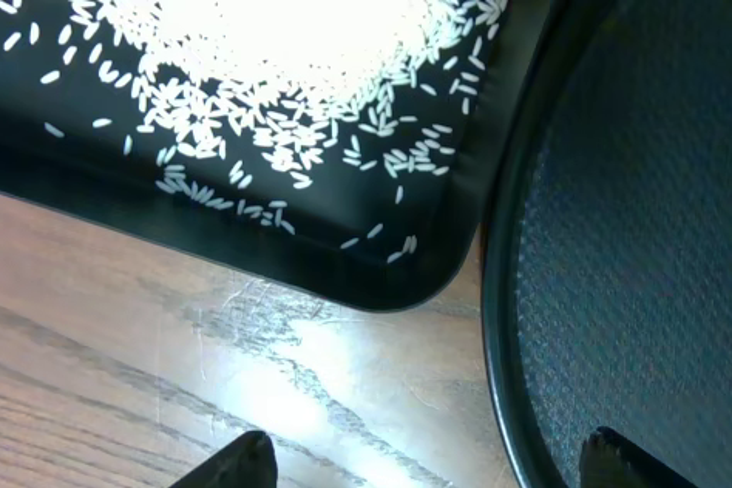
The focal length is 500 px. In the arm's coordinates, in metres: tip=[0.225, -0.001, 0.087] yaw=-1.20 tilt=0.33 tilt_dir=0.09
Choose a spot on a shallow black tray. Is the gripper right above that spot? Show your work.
Shallow black tray: at (380, 286)
Where the gripper would land: (401, 329)
Error right in the picture ≈ -0.009 m
Error up in the picture ≈ 0.019 m
Picture right, in the arm's axes = (cos(yaw), sin(yaw)) = (cos(-1.20), sin(-1.20)) = (0.362, -0.932)
Picture up, in the arm's axes = (-sin(yaw), cos(yaw)) = (0.932, 0.362)
Move = error right × picture right + error up × picture up = -0.009 × (0.362, -0.932) + 0.019 × (0.932, 0.362) = (0.014, 0.015) m
Goal = tip + move = (0.225, -0.001) + (0.014, 0.015) = (0.239, 0.014) m
Length of the move = √(0.014² + 0.015²) = 0.021 m
Lined up (within 0.02 m)? 0.021 ≥ 0.02, so no
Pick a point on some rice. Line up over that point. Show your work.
Rice: at (274, 62)
Where the gripper would land: (401, 329)
Error right in the picture ≈ -0.042 m
Error up in the picture ≈ 0.093 m
Picture right, in the arm's axes = (cos(yaw), sin(yaw)) = (cos(-1.20), sin(-1.20)) = (0.362, -0.932)
Picture up, in the arm's axes = (-sin(yaw), cos(yaw)) = (0.932, 0.362)
Move = error right × picture right + error up × picture up = -0.042 × (0.362, -0.932) + 0.093 × (0.932, 0.362) = (0.071, 0.073) m
Goal = tip + move = (0.225, -0.001) + (0.071, 0.073) = (0.296, 0.072) m
Length of the move = √(0.071² + 0.073²) = 0.102 m
Lined up already (within 0.02 m)? 0.102 ≥ 0.02, so no
